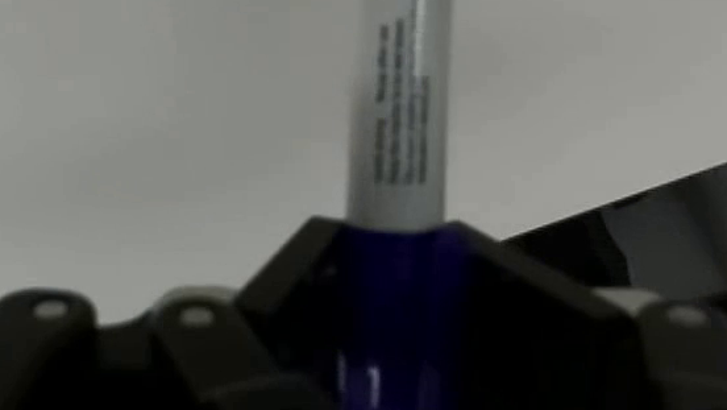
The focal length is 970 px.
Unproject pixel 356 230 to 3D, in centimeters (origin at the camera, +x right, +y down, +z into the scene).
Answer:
(-0.1, 0.4, 15.3)

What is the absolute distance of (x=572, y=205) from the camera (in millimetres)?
396

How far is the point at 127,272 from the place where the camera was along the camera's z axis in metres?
0.39

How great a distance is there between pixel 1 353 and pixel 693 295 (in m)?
0.70

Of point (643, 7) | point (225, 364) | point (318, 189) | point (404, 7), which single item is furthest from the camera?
point (318, 189)

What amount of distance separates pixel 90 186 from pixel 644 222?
1.642 feet

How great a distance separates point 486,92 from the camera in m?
0.35

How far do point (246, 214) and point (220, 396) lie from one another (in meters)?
0.28

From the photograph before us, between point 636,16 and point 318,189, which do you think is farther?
point 318,189

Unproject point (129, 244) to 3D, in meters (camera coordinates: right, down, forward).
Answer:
(-0.094, 0.016, 0.379)

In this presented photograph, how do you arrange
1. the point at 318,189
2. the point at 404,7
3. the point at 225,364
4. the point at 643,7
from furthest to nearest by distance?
the point at 318,189
the point at 643,7
the point at 404,7
the point at 225,364

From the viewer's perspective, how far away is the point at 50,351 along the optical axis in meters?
0.11

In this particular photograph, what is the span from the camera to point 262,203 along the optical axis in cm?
37.4

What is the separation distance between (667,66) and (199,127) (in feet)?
0.54

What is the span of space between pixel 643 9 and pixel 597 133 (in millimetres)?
54

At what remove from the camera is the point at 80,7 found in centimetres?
29.8

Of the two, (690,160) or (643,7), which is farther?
(690,160)

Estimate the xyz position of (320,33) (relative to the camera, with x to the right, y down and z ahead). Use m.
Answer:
(-0.015, -0.057, 0.322)

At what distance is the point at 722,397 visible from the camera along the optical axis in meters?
0.10

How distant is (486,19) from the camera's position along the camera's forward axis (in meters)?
0.33

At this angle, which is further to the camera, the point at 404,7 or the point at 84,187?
the point at 84,187

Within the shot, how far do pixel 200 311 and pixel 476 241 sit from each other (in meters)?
0.05

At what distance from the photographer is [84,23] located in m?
0.30
